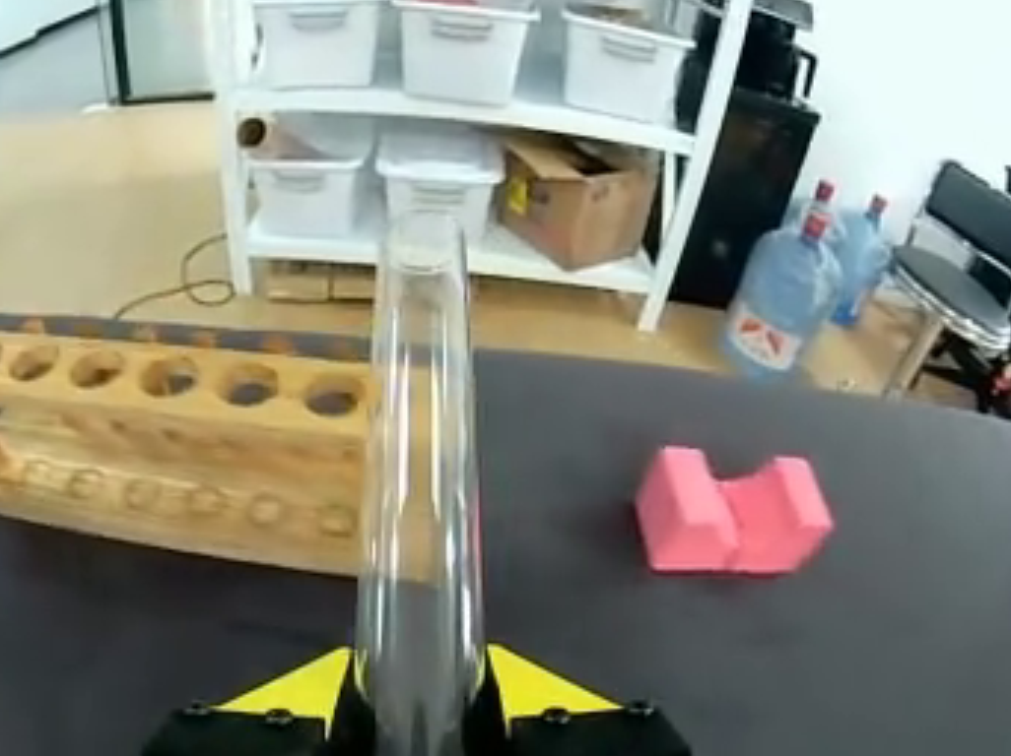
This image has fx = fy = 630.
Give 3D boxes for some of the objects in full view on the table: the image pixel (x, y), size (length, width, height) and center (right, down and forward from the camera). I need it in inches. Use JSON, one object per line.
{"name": "pink foam block", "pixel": [687, 524], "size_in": [1.6, 1.5, 1.5], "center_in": [3.3, 2.4, 10.6]}

